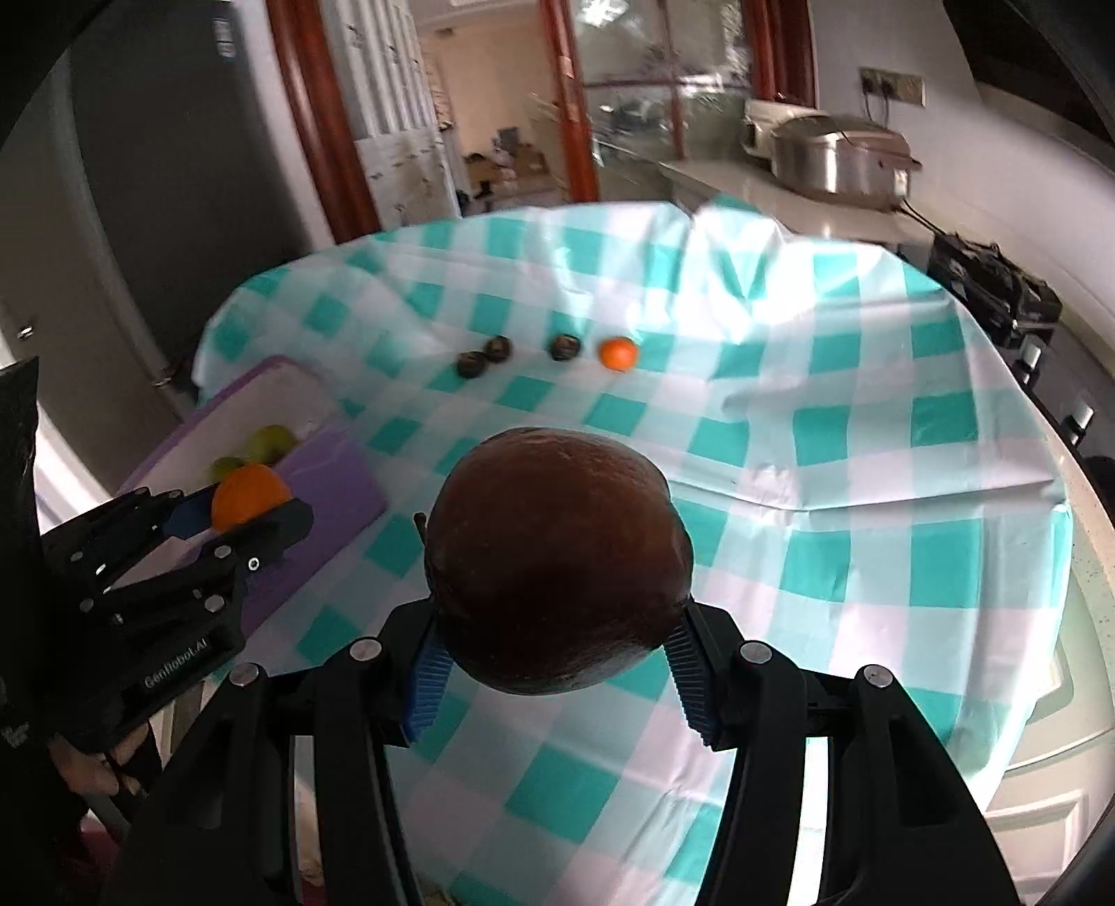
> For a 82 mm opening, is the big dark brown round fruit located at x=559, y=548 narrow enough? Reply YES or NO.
YES.
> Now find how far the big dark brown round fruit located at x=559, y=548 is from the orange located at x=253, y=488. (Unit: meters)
About 0.142 m.
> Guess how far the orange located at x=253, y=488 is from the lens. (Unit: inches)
I'd estimate 5.6 in.
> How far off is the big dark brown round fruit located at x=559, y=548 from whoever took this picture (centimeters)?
Estimated at 7.5 cm.
